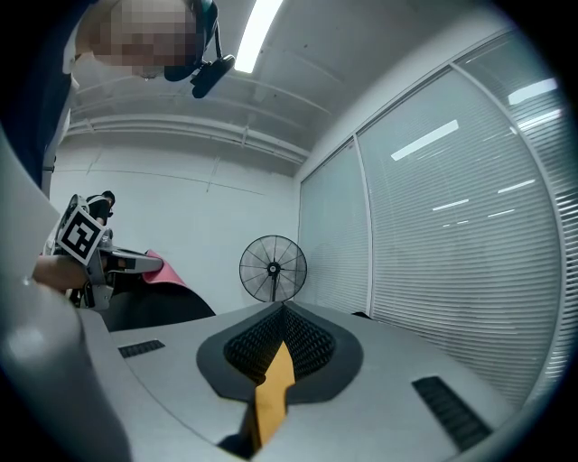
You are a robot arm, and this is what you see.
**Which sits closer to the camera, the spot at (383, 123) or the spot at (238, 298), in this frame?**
the spot at (383, 123)

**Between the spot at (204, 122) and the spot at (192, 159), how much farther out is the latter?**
1.2 ft

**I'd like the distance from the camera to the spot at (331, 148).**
4.5 ft

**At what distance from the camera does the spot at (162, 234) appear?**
4.2 ft

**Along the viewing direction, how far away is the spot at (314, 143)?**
5.8 ft

